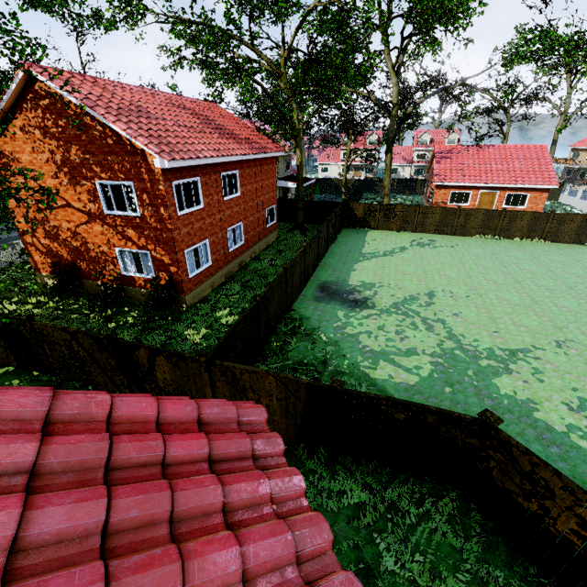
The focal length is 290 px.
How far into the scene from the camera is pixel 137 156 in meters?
11.6

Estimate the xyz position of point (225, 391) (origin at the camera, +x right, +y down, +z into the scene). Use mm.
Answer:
(-1825, 2609, 7840)

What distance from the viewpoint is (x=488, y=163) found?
29844mm

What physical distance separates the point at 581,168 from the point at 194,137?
232ft

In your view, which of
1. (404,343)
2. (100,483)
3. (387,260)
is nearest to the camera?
(100,483)

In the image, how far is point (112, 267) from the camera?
14734mm

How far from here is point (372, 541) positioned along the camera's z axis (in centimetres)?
593

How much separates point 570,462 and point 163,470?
1000 cm

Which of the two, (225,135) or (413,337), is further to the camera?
(225,135)

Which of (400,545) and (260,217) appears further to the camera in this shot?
(260,217)

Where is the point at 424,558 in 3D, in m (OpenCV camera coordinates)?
(2.57, 5.21, 5.78)

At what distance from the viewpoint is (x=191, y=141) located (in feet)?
44.0

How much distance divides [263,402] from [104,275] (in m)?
11.2

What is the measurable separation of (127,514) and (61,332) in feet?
28.9

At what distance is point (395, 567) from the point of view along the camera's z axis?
5.60 metres

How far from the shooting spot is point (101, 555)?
6.76 ft

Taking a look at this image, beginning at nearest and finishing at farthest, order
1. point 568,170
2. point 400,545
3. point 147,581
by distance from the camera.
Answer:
point 147,581
point 400,545
point 568,170

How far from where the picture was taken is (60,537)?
2.01m

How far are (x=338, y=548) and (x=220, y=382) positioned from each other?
14.3 feet

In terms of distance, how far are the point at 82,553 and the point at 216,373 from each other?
18.6ft

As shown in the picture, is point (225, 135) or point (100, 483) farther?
point (225, 135)

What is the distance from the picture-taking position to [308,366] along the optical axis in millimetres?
10797

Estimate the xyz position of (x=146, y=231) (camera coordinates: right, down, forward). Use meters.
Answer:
(-6.58, -2.77, 13.11)
